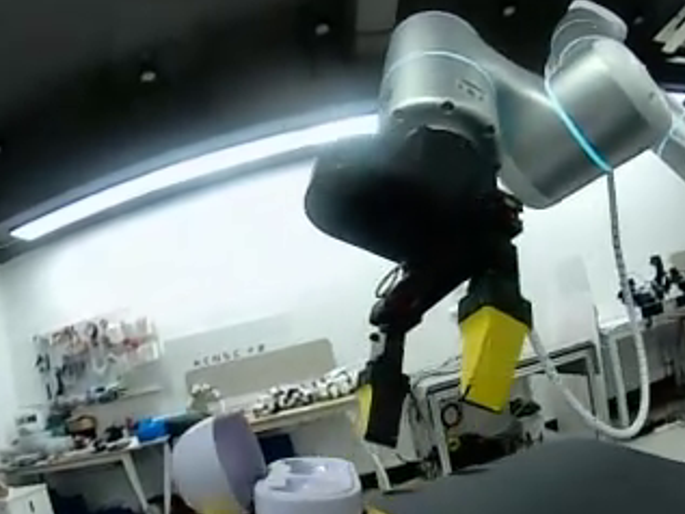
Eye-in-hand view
camera range to the surface at x=601, y=242 (centimeters):
320
the surface at x=139, y=158 z-depth (centimeters):
314
measured depth of the surface at x=76, y=223 (centimeters):
339
the surface at x=215, y=253 depth (from camera) (centimeters):
329
the surface at x=243, y=46 range from camera (centimeters):
302
3D dist the surface at x=215, y=253 to the surface at x=593, y=204 (centimeters):
299
